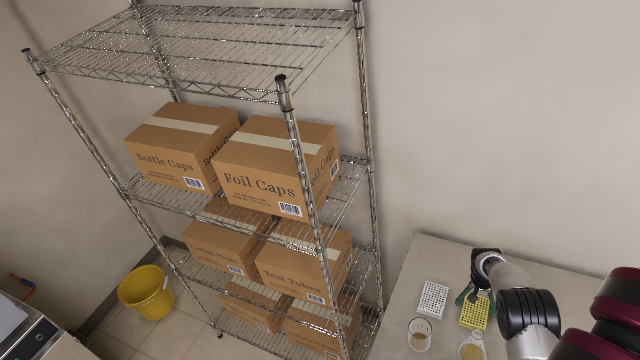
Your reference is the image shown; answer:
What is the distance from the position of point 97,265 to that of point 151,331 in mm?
528

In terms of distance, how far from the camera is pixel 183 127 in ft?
4.585

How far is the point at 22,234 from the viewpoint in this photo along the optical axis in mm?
2008

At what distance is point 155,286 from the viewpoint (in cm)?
260.0

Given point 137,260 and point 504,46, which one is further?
point 137,260

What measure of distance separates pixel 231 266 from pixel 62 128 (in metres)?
1.218

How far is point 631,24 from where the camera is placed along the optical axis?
848mm

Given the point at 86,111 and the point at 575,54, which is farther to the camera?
the point at 86,111

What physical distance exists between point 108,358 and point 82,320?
0.961 ft

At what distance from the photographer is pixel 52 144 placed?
2053mm

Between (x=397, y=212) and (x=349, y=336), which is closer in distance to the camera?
(x=397, y=212)

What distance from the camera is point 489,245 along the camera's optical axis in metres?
1.487

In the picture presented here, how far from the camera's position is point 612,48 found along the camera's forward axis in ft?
2.929

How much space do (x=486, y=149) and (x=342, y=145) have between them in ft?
1.647

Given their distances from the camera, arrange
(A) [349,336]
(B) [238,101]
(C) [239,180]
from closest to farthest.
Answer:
(C) [239,180], (B) [238,101], (A) [349,336]

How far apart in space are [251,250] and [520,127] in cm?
115.3

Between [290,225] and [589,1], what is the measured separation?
1255mm

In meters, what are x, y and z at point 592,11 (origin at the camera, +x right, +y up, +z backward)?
(0.598, 0.369, -0.863)

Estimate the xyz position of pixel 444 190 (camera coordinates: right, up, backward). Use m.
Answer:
(0.443, -0.037, -1.400)

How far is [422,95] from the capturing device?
1184 millimetres

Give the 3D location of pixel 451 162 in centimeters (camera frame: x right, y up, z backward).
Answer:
(43.6, 5.8, -130.4)

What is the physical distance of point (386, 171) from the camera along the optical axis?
146.2cm

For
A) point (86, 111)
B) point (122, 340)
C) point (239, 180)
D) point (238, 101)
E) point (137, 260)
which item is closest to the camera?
point (239, 180)
